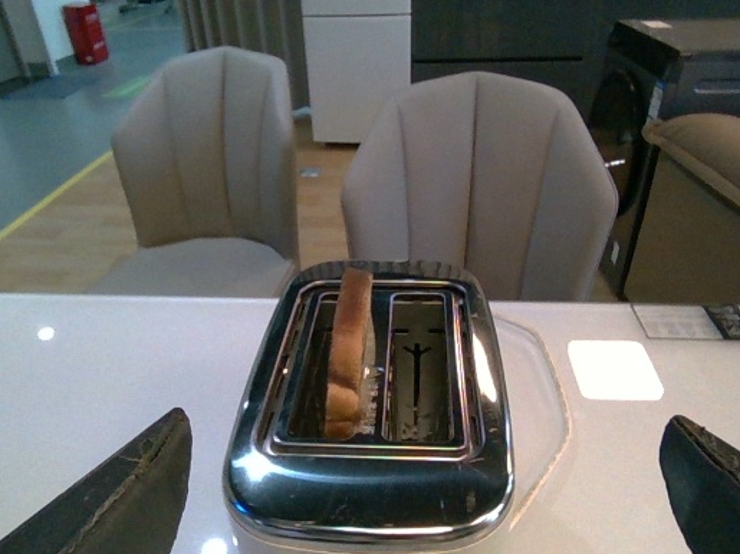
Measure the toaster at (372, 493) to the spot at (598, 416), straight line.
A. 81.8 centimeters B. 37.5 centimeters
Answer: B
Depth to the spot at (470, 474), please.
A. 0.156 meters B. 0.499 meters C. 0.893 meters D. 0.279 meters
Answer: D
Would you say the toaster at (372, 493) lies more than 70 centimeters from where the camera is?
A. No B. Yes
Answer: A
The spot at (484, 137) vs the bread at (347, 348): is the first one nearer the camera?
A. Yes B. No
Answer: B
